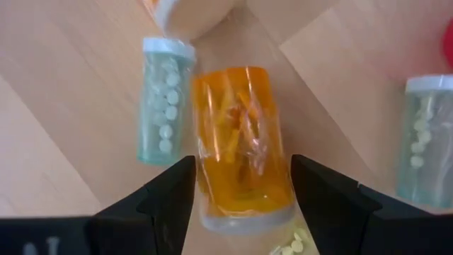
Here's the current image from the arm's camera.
Q: Determine the left-right offset of the orange translucent medicine bottle at (x=244, y=180) from the fingertips. (in m)
A: 0.003 meters to the left.
Q: Guess how far the orange translucent medicine bottle at (x=244, y=180) is from the lens.
[A] 0.100 meters
[B] 0.483 meters
[C] 0.045 meters
[D] 0.220 meters
A: A
